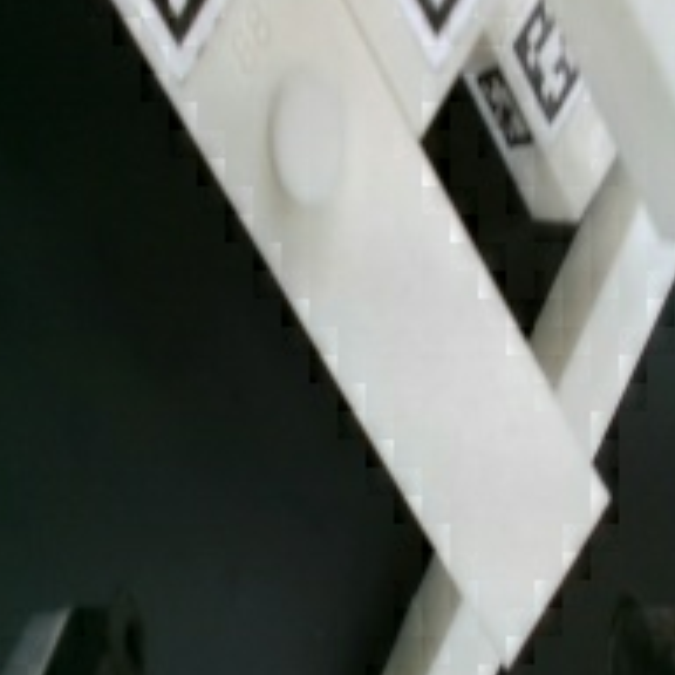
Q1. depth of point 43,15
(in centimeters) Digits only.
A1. 19.1

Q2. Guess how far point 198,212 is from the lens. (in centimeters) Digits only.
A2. 20.3

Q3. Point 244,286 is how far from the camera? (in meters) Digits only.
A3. 0.207

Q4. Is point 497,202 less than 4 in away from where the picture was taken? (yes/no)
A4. no

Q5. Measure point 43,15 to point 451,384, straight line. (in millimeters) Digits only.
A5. 160

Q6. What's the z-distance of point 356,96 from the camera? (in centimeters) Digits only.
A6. 10.6

